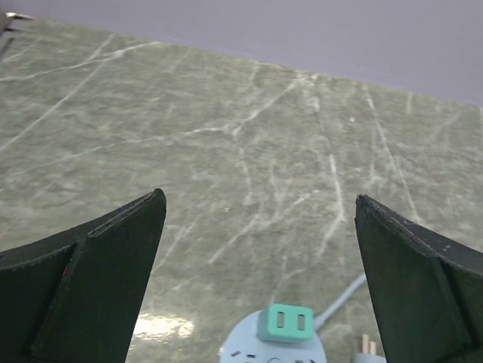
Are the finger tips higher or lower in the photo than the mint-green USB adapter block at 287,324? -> higher
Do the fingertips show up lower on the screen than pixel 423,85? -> yes
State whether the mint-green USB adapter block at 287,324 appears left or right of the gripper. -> right
